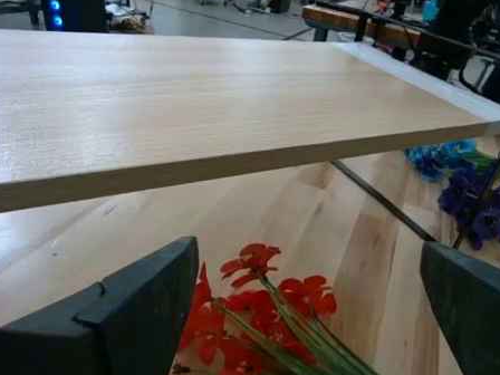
up/down in my cam frame to face the dark red flower at pixel (x=307, y=296)
Tell me briefly.
Answer: Down, in the image.
How far in front of the end effector tip, along its axis, is the dark red flower at pixel (x=307, y=296)? Give it in m. Answer in a sentence.
Answer: The dark red flower at pixel (x=307, y=296) is 0.114 m ahead.
